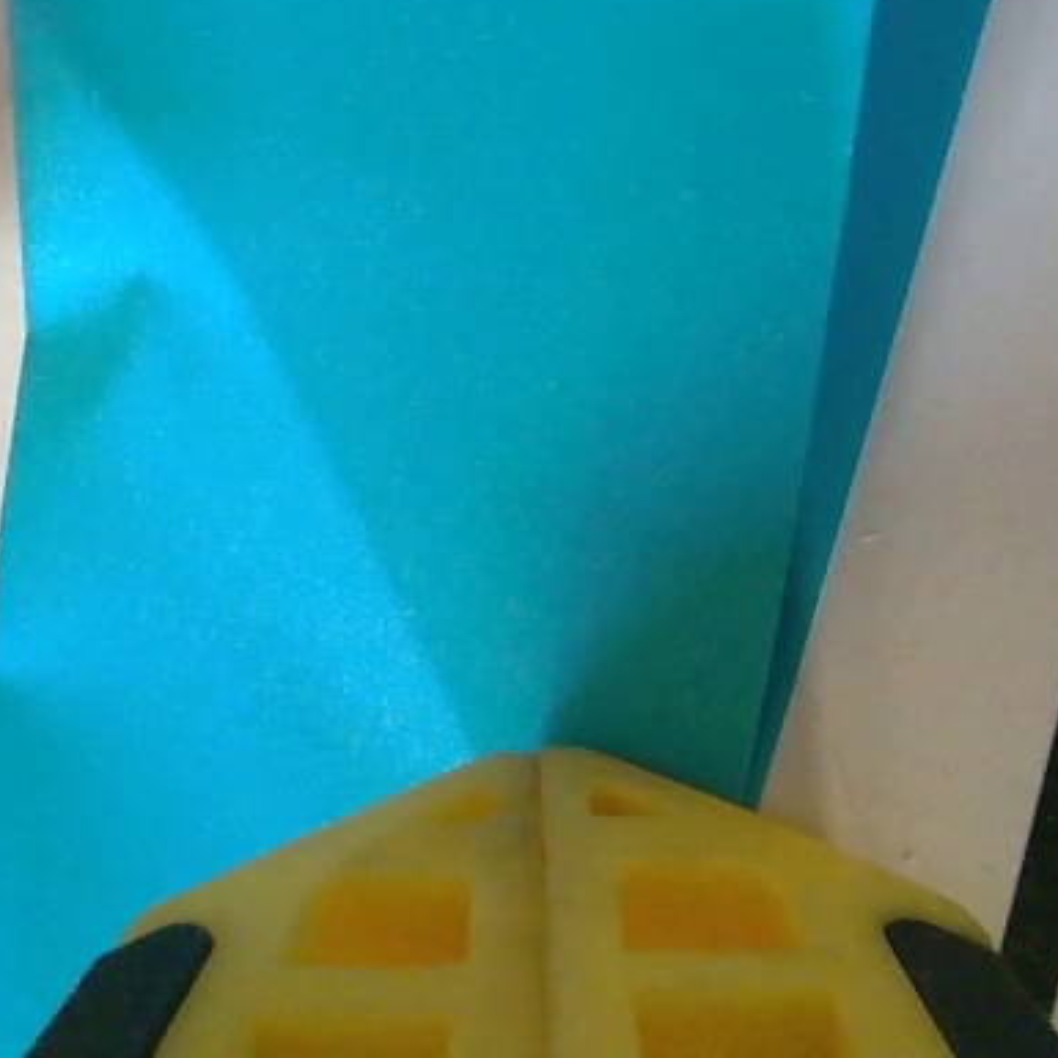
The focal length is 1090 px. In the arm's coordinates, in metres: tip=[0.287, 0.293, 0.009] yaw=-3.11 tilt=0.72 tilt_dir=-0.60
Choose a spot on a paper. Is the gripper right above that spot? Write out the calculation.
Paper: pixel (438, 61)
Where the gripper would land: (542, 810)
Error right in the image ≈ -0.004 m
Error up in the image ≈ 0.062 m
Image right, in the arm's axes = (cos(yaw), sin(yaw)) = (cos(-3.11), sin(-3.11)) = (-1.000, -0.032)
Image up, in the arm's axes = (-sin(yaw), cos(yaw)) = (0.032, -1.000)
Move = error right · image right + error up · image up = -0.004 · (-1.000, -0.032) + 0.062 · (0.032, -1.000) = (0.006, -0.062) m
New position = tip + move = (0.287, 0.293) + (0.006, -0.062) = (0.293, 0.231) m
Length of the move = √(0.006² + (-0.062)²) = 0.062 m
Lined up (within 0.02 m)? 0.062 ≥ 0.02, so no
